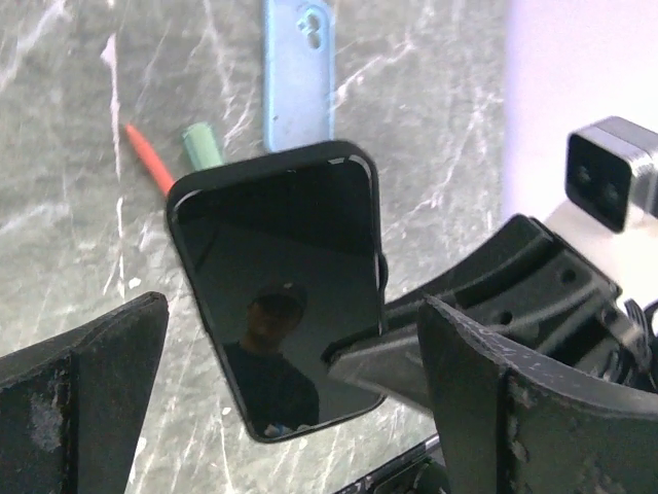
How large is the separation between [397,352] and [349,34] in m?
0.381

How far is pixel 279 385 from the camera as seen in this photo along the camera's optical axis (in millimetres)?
200

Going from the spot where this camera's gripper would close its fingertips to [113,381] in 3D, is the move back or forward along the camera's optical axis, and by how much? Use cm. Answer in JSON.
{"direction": "back", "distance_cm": 4.2}

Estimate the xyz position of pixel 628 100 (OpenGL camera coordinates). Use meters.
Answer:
(0.428, 0.210, -0.650)

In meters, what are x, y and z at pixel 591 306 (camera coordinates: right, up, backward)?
(0.112, -0.025, -0.192)

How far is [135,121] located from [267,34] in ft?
0.495

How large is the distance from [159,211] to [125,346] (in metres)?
0.240

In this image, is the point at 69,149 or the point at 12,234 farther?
the point at 69,149

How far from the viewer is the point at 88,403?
94 millimetres

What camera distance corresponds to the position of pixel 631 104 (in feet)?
2.124

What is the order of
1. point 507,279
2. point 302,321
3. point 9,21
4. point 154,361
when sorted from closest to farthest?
1. point 154,361
2. point 302,321
3. point 507,279
4. point 9,21

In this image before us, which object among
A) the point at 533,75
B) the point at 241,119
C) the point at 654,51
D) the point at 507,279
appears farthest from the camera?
the point at 533,75

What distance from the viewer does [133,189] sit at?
1.045 ft

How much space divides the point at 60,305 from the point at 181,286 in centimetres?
8.8

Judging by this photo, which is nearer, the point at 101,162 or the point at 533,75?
the point at 101,162

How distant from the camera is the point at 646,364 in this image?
0.234 metres

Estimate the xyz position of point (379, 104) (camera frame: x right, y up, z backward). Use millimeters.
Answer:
(57, 161, -507)

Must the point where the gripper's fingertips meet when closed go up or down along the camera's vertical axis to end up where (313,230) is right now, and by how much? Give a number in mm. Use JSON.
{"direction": "up", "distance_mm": 25}

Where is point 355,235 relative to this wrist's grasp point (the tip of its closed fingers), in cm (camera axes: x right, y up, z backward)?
(2.2, 2.3, -1.8)

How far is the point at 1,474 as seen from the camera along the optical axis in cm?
6.7

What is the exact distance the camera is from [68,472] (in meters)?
0.086

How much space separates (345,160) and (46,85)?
23.9cm

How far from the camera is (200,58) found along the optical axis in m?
0.352

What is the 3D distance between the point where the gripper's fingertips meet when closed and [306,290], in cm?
2.7

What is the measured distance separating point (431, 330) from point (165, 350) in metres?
0.269

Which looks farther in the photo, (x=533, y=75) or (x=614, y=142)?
(x=533, y=75)

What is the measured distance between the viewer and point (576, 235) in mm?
218
